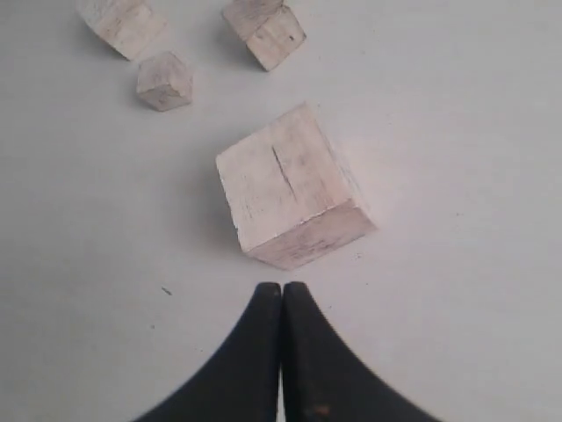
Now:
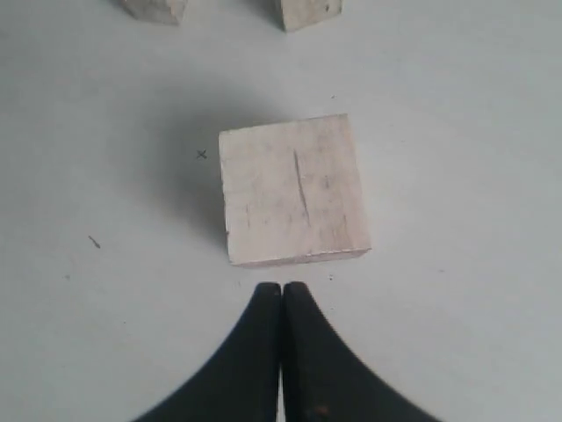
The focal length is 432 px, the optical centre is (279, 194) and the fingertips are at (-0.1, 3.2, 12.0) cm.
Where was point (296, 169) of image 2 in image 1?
[276, 160]
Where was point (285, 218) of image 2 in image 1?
[277, 201]
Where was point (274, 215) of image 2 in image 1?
[268, 202]
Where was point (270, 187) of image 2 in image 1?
[260, 182]
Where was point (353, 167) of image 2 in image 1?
[321, 141]
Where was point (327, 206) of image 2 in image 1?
[307, 178]
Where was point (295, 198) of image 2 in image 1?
[280, 182]
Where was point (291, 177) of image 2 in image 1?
[274, 168]
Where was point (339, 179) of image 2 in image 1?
[311, 155]
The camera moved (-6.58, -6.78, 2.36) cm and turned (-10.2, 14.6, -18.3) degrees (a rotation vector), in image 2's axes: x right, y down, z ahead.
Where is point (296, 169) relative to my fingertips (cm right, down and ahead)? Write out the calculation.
Match in image 1: (276, 160)
Lens distortion: small
With the camera's turn undone = (276, 160) rotated by (10.2, -14.6, 18.3) degrees = (188, 62)
Disparity in x = 188 − 296 = -108 px
Pixels from centre = 188 − 279 = -91 px
Depth = (focal length × move right − pixels from centre × move ahead) / disparity = (432 × (-6.58) − (-91) × 2.36) / (-108) = (-2842.56 − (-214.76)) / (-108) = -2627.8 / (-108) = 24.3 cm
Right of the camera = (x − centre x) × depth / focal length = (296 − 279) × 24.3 / 432 = 1.0 cm
Down from the camera = (y − centre y) × depth / focal length = (169 − 194) × 24.3 / 432 = -1.4 cm
From the fingertips = (right, down, depth) − fingertips = (1.0, -1.4, 24.3) − (-0.1, 3.2, 12.0) = (1.1, -4.6, 12.3) cm
Between the fingers? no
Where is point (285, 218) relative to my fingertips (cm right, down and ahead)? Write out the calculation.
Match in image 1: (277, 201)
Lens distortion: small
With the camera's turn undone = (277, 201) rotated by (10.2, -14.6, 18.3) degrees = (176, 104)
Disparity in y = 104 − 218 = -114 px
Pixels from centre = 104 − 194 = -90 px
Depth = (focal length × move down − pixels from centre × move ahead) / disparity = (432 × (-6.78) − (-90) × 2.36) / (-114) = (-2928.96 − (-212.4)) / (-114) = -2716.56 / (-114) = 23.8 cm
Right of the camera = (x − centre x) × depth / focal length = (285 − 279) × 23.8 / 432 = 0.3 cm
Down from the camera = (y − centre y) × depth / focal length = (218 − 194) × 23.8 / 432 = 1.3 cm
From the fingertips = (right, down, depth) − fingertips = (0.3, 1.3, 23.8) − (-0.1, 3.2, 12.0) = (0.4, -1.9, 11.8) cm
Between the fingers? no
